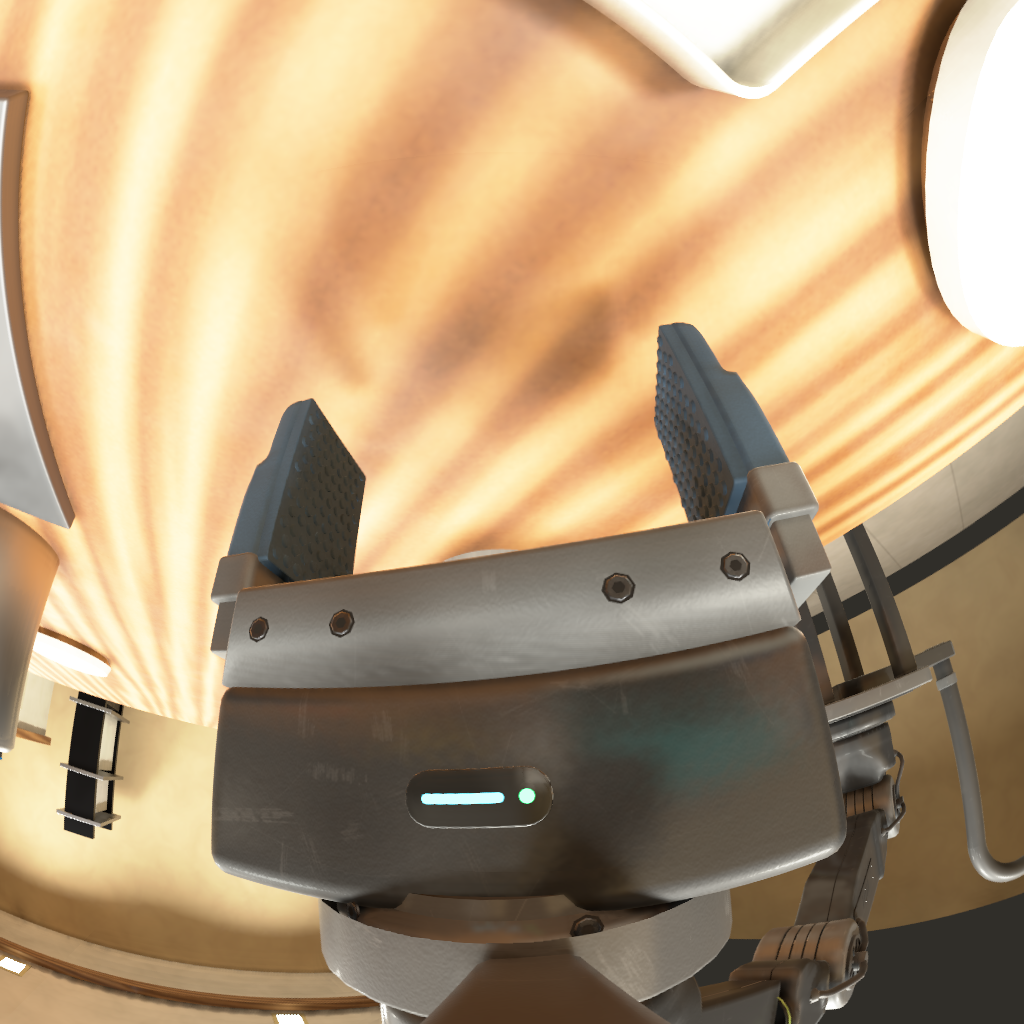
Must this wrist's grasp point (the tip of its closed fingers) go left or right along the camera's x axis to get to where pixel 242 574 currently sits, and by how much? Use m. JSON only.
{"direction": "left", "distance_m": 0.051}

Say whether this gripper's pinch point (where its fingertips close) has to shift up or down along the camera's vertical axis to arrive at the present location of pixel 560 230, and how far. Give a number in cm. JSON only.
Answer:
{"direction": "up", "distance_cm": 5.3}

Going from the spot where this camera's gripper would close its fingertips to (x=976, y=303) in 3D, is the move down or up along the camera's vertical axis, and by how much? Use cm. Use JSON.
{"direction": "up", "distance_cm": 5.1}

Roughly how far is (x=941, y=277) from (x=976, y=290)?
0.017 m

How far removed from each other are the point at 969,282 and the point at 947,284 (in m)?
0.010

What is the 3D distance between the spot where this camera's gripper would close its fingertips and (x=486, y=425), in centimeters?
5.7

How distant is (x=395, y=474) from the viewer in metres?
0.205

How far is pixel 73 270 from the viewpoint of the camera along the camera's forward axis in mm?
93

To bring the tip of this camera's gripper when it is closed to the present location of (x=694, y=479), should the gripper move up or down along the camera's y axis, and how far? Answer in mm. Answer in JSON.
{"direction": "down", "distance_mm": 22}

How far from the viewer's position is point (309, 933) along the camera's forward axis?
107.53 inches

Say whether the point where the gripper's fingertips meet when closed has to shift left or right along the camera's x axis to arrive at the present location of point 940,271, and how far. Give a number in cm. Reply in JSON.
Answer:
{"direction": "right", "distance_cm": 16.4}

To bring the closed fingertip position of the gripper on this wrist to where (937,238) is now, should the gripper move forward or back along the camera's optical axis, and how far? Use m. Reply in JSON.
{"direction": "back", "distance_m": 0.040}

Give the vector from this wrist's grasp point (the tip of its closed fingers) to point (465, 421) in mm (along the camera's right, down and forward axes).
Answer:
(-13, -6, 54)

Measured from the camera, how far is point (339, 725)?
0.058 m

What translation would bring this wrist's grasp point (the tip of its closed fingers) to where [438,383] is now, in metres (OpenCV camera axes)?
(-0.022, -0.018, 0.036)

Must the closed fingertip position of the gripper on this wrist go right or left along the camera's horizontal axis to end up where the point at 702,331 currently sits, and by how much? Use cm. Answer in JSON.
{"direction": "right", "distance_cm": 7.5}

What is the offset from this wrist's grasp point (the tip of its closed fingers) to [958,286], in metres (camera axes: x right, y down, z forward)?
(0.170, -0.053, -0.032)

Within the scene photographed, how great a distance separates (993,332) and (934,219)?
0.235ft

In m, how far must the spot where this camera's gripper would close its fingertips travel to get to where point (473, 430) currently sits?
0.059

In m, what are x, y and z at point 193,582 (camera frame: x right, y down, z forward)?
(-0.241, 0.053, 0.286)
